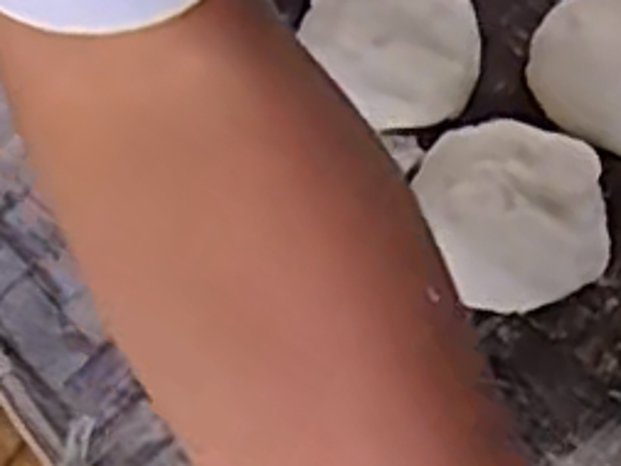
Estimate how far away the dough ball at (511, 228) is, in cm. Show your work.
Edge pixels: (418, 204), (605, 204)
True span: about 7.6 cm
Span in pixels = 605 - 418 = 187 px
Focal length: about 1390 px
Depth = focal length * true span / span in pixels = 1390 * 7.6 / 187 = 56.5 cm
